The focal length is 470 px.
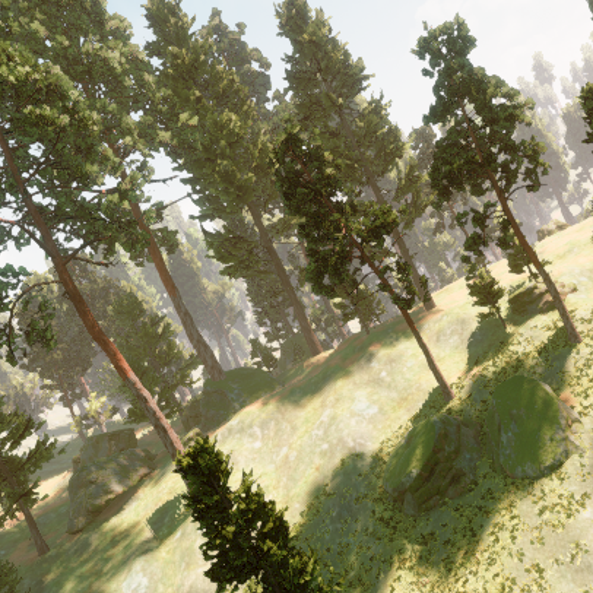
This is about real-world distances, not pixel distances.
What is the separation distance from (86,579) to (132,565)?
4.19 metres

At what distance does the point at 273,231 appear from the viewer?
6257 cm

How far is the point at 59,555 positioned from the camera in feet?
145

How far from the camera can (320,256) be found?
110ft

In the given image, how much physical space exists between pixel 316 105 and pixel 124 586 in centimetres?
4869

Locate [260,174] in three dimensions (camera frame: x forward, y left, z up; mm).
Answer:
(57603, 4135, 15193)

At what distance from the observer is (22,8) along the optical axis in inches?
2035

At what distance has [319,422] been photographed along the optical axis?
42697 millimetres

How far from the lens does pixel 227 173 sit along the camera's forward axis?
5411cm

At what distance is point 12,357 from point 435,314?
37196mm

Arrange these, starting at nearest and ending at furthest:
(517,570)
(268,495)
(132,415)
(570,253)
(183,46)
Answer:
(517,570) < (268,495) < (570,253) < (132,415) < (183,46)

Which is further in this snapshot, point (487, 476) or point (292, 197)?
point (292, 197)

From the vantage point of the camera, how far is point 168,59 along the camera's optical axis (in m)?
56.2

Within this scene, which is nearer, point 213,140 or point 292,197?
point 292,197

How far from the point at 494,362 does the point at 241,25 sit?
6353cm

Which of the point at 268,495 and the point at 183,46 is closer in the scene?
the point at 268,495

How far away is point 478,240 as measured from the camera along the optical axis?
30.6 m

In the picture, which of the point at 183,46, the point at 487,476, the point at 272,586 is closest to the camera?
the point at 272,586

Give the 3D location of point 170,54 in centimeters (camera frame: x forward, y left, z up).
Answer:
(5605, 1479, 2901)

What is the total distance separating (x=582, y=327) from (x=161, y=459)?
144 ft

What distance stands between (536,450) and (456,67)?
24.5 meters

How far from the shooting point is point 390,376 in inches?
1692

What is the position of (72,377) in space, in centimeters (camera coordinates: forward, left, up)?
(7393, 3231, -1155)
